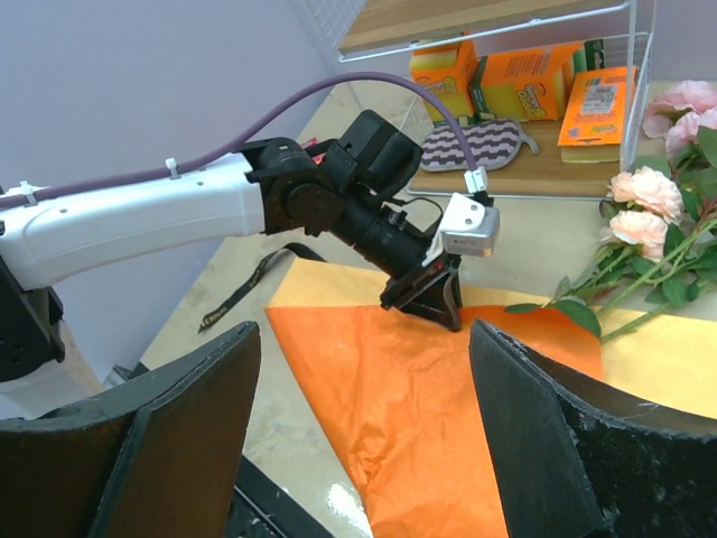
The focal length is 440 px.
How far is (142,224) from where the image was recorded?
323 millimetres

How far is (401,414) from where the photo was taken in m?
0.491

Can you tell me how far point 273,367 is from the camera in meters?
0.637

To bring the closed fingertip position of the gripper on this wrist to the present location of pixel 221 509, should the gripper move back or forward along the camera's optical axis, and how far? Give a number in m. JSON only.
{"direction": "back", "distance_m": 0.041}

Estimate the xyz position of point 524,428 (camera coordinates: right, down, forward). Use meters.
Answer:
(0.034, 0.033, 0.095)

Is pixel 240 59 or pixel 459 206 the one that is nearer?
pixel 459 206

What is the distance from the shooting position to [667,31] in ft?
1.761

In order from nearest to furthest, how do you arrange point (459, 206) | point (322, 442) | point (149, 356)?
1. point (459, 206)
2. point (322, 442)
3. point (149, 356)

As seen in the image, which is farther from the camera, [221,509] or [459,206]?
[459,206]

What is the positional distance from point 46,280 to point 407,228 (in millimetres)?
300

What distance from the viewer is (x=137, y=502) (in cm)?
7.0

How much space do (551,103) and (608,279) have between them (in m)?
0.273

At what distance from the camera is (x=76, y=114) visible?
2.082ft

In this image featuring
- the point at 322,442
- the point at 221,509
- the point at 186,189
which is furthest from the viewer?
the point at 322,442

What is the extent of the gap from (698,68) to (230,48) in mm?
717

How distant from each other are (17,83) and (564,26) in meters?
0.730

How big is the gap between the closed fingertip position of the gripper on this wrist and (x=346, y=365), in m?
0.387

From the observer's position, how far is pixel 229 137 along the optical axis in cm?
82.5

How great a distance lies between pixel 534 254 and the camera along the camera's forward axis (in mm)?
543

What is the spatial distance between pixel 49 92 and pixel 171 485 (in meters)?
0.723

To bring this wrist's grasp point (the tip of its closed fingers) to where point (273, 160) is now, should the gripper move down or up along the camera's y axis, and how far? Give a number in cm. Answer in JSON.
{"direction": "up", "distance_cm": 11.1}

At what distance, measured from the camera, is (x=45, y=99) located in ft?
1.977

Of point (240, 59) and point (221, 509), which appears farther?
point (240, 59)

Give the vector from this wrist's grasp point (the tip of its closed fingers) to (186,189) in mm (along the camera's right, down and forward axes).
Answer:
(-132, -81, 175)

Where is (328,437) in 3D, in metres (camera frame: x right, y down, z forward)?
(-0.045, 0.190, 0.517)

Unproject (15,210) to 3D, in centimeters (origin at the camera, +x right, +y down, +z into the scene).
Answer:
(-24.5, -4.6, 30.2)

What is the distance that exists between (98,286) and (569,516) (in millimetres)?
804
